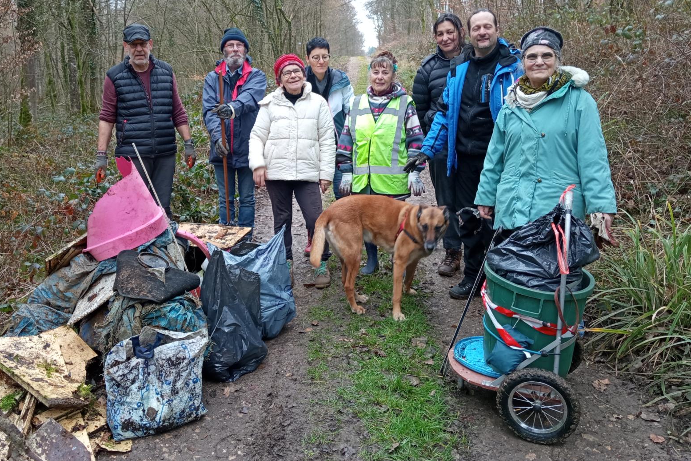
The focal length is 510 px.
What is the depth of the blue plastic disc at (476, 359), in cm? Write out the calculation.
Edge pixels: (474, 336), (494, 378)
True span ≈ 30.0 cm
Apparent span = √((494 − 474)² + (378 − 336)²) = 47 px
Depth = focal length × true span ÷ apparent span = 510 × 30.0 ÷ 47 = 325.5 cm
